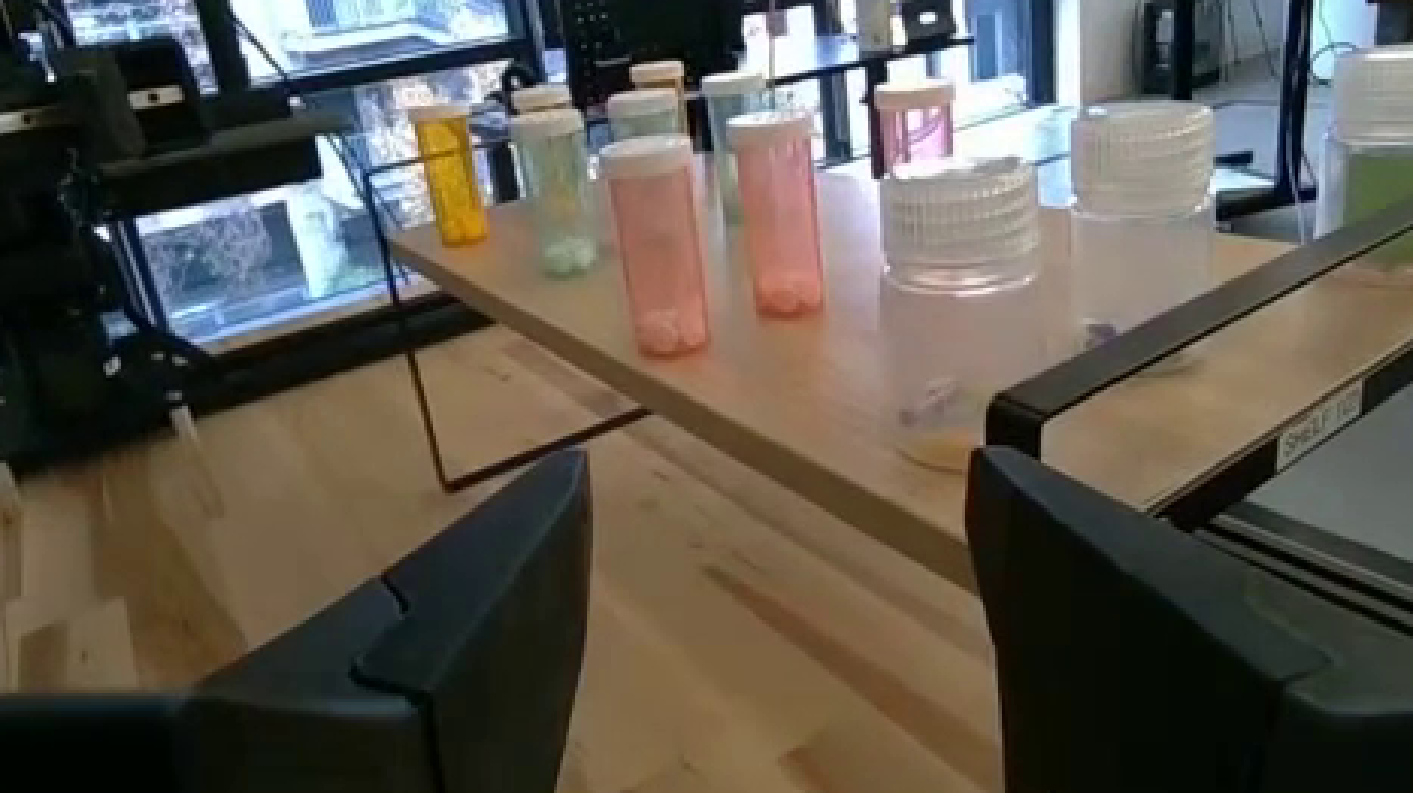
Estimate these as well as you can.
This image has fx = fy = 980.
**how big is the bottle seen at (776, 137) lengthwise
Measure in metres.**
0.064 metres.

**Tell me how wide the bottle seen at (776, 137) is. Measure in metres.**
0.022 metres.

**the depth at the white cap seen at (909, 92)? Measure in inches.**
12.5 inches.

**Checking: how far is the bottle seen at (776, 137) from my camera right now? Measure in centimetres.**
28.9 centimetres.

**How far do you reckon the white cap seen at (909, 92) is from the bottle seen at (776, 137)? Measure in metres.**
0.058 metres.

